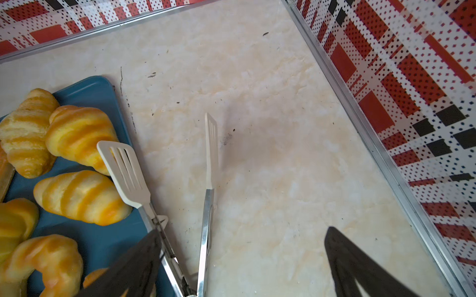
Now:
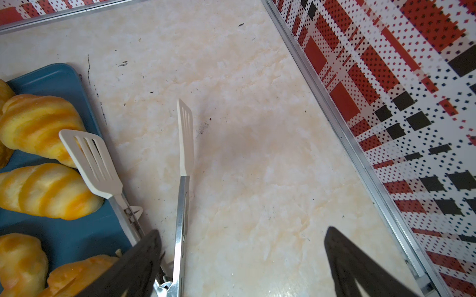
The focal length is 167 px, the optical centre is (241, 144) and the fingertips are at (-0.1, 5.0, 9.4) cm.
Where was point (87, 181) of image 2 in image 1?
[120, 190]
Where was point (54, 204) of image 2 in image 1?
[90, 210]
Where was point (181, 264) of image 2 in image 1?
[204, 277]
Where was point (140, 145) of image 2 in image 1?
[167, 155]
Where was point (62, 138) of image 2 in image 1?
[99, 149]
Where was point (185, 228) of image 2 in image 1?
[210, 241]
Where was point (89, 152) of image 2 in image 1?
[122, 162]
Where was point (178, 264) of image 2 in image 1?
[202, 277]
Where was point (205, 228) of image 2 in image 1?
[228, 241]
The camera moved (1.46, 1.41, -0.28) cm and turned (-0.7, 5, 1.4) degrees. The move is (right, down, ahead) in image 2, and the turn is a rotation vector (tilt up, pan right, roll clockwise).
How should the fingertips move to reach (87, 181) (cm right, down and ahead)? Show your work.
Same point in image 1: (120, 190)
Lens distortion: small
With the camera's turn undone = (120, 190) rotated by (0.7, -5, -1.4) degrees = (98, 194)
Parallax in y = 194 - 181 = 13 px
Pixels from centre = 194 - 144 = 50 px
Depth = (focal length · move down - pixels from centre · move ahead) / parallax = (167 · 1.41 - 50 · (-0.28)) / 13 = (235.47 - (-14)) / 13 = 249.47 / 13 = 19.2 cm
Right of the camera ≈ -17.7 cm
Down from the camera ≈ 3.9 cm
From the fingertips = (right, down, depth) - fingertips = (-17.7, 3.9, 19.2) - (-0.1, 5.0, 9.4) = (-17.6, -1.1, 9.8) cm
Is that point where the fingertips would close? no
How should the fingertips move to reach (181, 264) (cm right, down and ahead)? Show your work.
Same point in image 1: (204, 277)
Lens distortion: small, but non-square pixels can throw off triangulation
Depth ≈ 20.3 cm
Right of the camera ≈ -7.3 cm
Down from the camera ≈ 13.7 cm
From the fingertips = (right, down, depth) - fingertips = (-7.3, 13.7, 20.3) - (-0.1, 5.0, 9.4) = (-7.2, 8.7, 10.9) cm
Is that point where the fingertips would close? no
